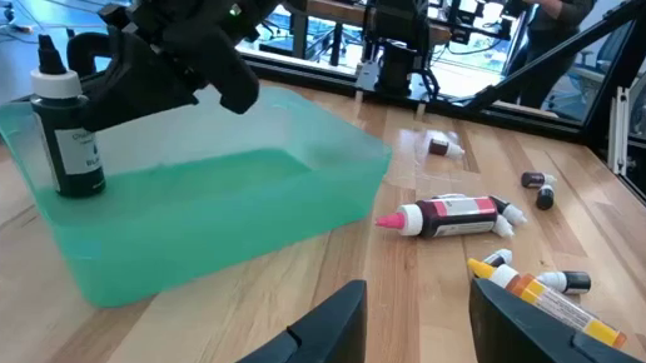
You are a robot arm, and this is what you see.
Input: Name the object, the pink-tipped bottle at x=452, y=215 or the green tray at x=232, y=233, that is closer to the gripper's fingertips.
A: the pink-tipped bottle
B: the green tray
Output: B
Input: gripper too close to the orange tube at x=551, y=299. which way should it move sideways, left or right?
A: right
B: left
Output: B
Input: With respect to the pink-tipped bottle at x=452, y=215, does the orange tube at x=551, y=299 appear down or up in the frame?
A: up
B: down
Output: B
